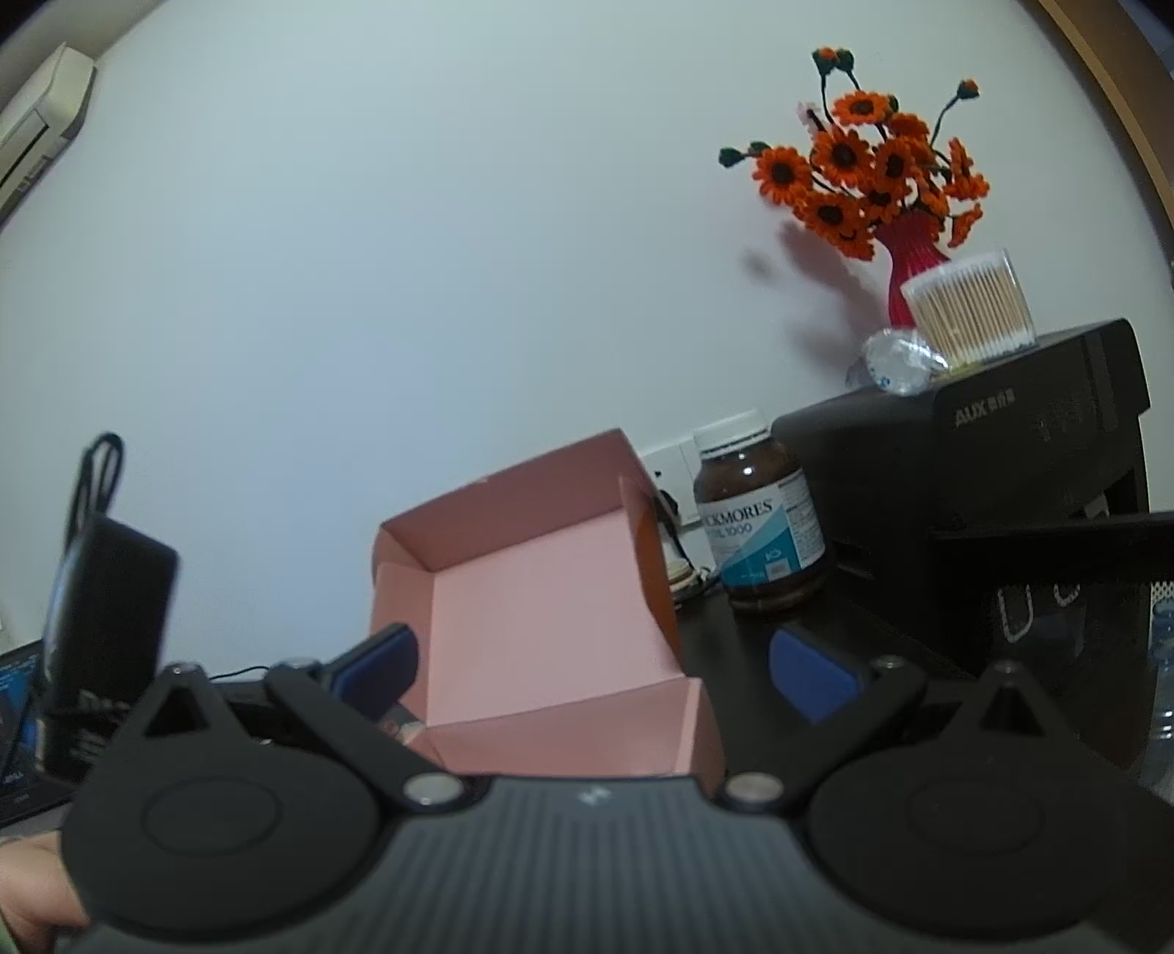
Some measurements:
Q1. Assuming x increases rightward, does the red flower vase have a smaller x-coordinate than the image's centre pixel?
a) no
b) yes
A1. a

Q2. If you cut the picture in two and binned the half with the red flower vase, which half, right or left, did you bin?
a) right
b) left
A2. a

